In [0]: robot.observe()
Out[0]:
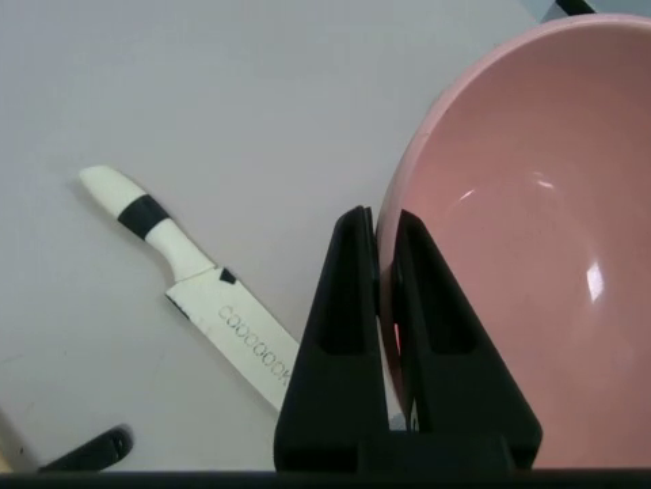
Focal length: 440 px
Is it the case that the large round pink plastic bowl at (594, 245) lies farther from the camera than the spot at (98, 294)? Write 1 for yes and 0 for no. 0
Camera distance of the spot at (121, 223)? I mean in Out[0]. Approx. 34.6 cm
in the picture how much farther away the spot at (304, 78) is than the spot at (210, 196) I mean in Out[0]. Approx. 8.3 cm
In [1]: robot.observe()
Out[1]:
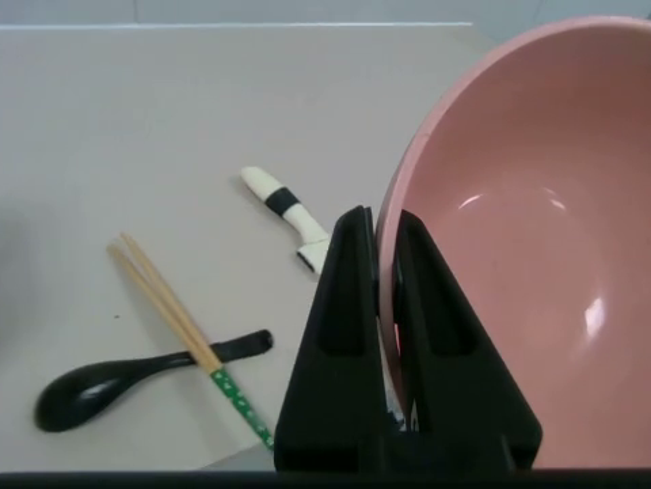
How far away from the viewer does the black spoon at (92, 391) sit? Approx. 30.8 cm
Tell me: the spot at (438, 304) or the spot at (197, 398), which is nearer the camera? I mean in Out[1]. The spot at (438, 304)
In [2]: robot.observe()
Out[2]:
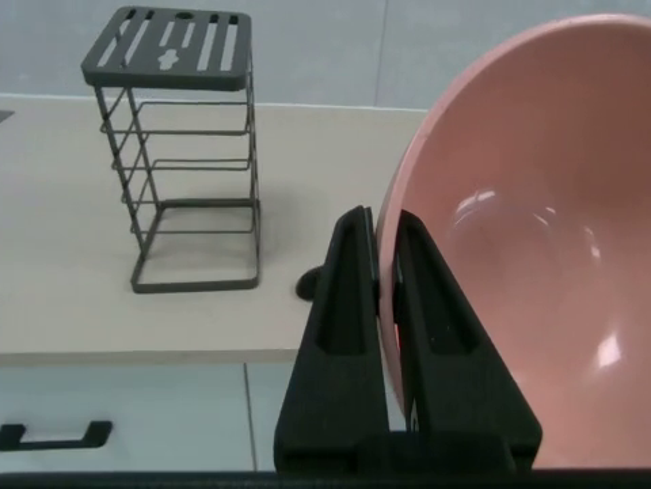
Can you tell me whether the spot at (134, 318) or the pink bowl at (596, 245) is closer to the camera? The pink bowl at (596, 245)
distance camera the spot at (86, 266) Approx. 46.2 cm
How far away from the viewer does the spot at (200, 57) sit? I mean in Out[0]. Approx. 43.9 cm
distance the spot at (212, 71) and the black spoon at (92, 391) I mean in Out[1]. Approx. 44.9 cm
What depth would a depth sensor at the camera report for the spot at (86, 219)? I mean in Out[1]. Approx. 42.3 cm
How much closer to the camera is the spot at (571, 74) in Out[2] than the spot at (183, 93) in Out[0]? 28.9 cm
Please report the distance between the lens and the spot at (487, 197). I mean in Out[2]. Approx. 15.5 cm
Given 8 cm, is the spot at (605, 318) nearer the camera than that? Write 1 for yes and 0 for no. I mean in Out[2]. 0
